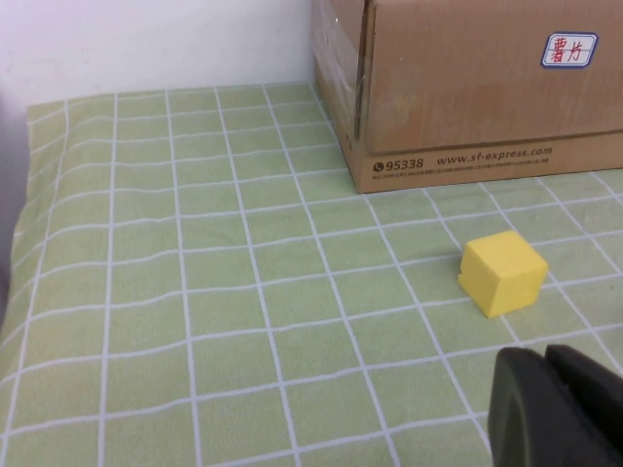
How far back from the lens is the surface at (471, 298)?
I'd say 15.1 inches.

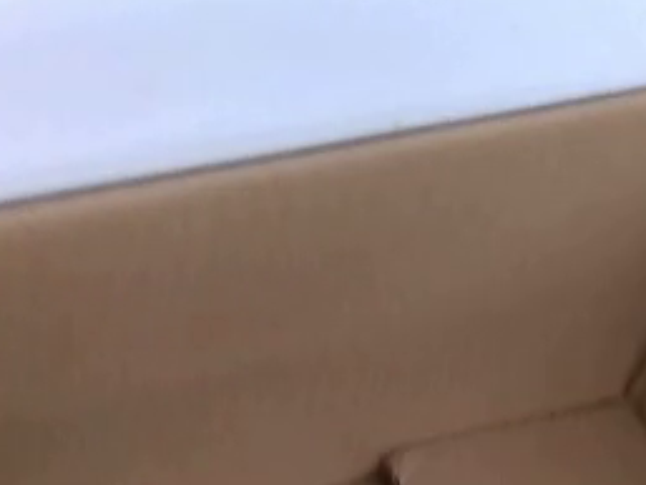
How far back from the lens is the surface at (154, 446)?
I'd say 16.0 inches.

